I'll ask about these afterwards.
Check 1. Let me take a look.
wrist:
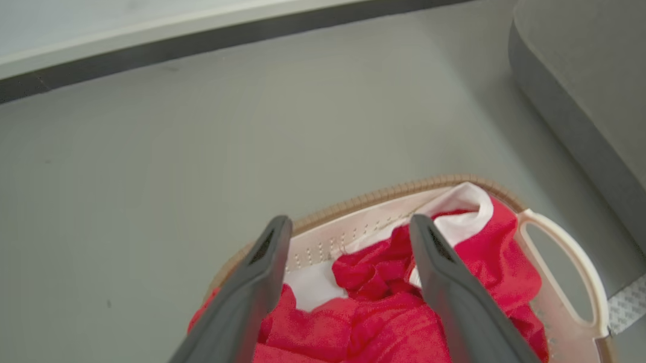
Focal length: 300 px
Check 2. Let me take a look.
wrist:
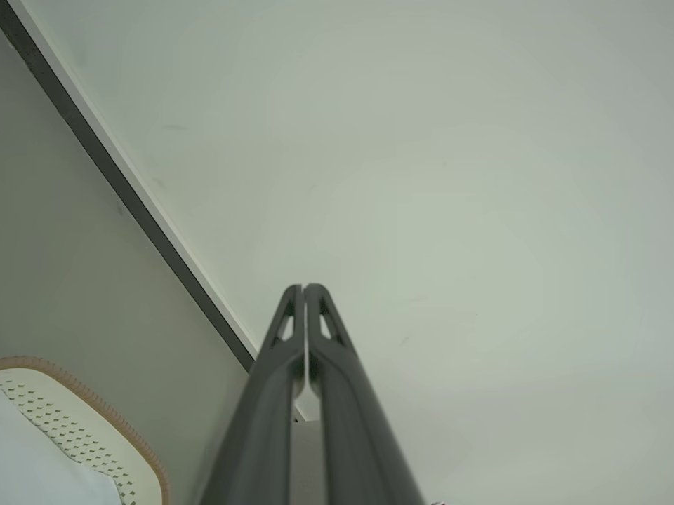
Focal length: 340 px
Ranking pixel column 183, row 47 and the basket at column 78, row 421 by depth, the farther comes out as pixel column 183, row 47.
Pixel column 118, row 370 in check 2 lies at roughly 525 millimeters from the camera.
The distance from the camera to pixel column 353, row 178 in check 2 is 639 millimeters.
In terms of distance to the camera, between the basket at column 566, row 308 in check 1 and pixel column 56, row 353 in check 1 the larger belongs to pixel column 56, row 353 in check 1.
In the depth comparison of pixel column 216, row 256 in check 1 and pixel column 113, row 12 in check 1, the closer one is pixel column 216, row 256 in check 1.
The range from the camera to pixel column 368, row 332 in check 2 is 819 millimeters.
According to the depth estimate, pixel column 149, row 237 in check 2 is 700 millimeters from the camera.
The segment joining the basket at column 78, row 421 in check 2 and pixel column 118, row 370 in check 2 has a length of 193 millimeters.
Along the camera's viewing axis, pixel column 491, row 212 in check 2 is 666 millimeters out.
